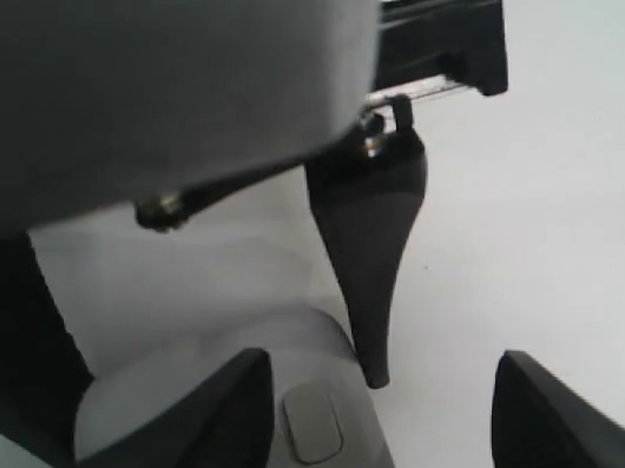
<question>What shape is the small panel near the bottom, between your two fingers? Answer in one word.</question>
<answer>Rectangular</answer>
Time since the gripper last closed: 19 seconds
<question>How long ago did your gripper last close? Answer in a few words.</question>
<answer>19 seconds ago</answer>
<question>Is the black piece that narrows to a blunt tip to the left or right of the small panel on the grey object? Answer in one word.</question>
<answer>Right</answer>
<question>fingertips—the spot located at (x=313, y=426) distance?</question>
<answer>3.1 cm</answer>
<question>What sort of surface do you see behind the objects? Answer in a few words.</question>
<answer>A plain, pale surface</answer>
